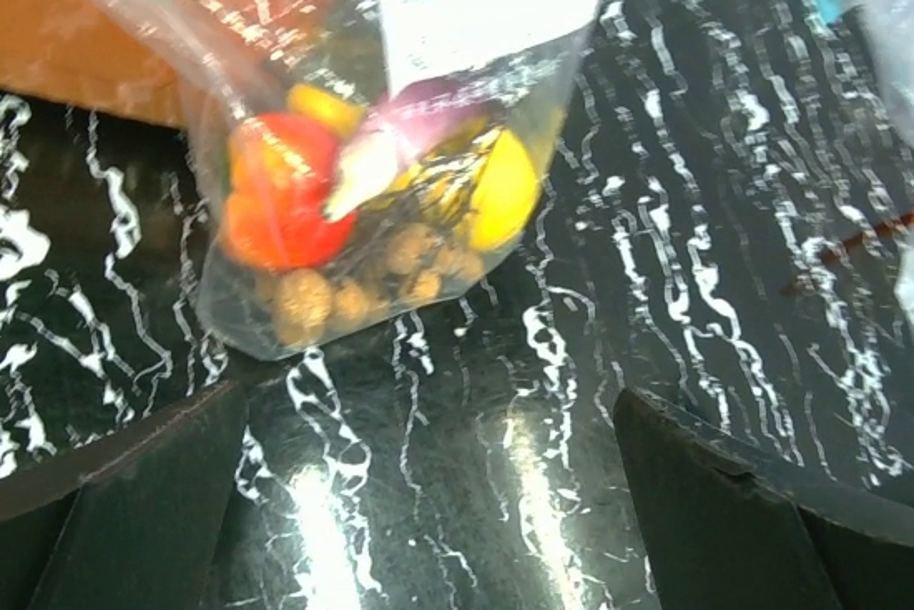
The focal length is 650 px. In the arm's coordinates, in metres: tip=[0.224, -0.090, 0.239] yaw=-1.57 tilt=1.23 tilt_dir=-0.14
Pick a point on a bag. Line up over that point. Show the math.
Bag: at (374, 60)
Where the gripper would land: (271, 474)
Gap right in the image ≈ 0.001 m
Gap up in the image ≈ 0.148 m
Image right, in the arm's axes = (cos(yaw), sin(yaw)) = (cos(-1.57), sin(-1.57)) = (0.001, -1.000)
Image up, in the arm's axes = (-sin(yaw), cos(yaw)) = (1.000, 0.001)
Move = gap right × image right + gap up × image up = 0.001 × (0.001, -1.000) + 0.148 × (1.000, 0.001) = (0.148, -0.001) m
Target = tip + move = (0.224, -0.090) + (0.148, -0.001) = (0.372, -0.091) m
Length of the move = √(0.148² + (-0.001)²) = 0.148 m
Lined up before the move (within 0.02 m)? 0.148 ≥ 0.02, so no
